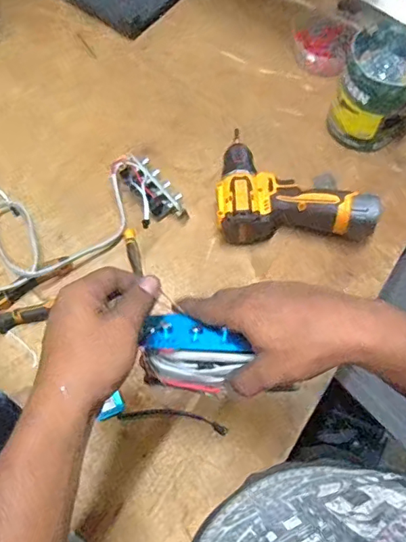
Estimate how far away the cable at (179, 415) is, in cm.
58.1
